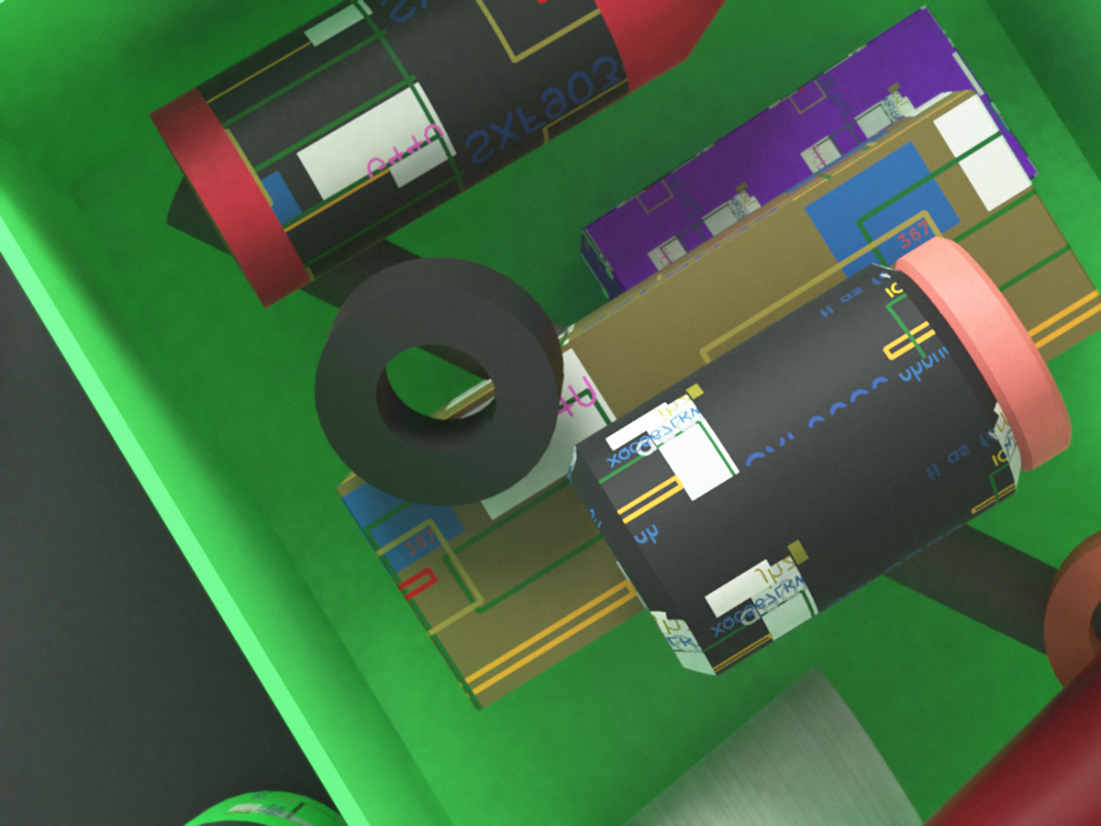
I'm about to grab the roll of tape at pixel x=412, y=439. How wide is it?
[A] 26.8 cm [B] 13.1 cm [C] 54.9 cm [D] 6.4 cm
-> D
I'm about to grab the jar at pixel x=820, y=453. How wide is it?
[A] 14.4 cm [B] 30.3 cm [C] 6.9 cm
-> C
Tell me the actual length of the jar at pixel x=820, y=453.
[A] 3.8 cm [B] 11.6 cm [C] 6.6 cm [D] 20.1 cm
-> B
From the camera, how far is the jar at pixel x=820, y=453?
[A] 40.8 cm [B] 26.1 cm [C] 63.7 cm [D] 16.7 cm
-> C
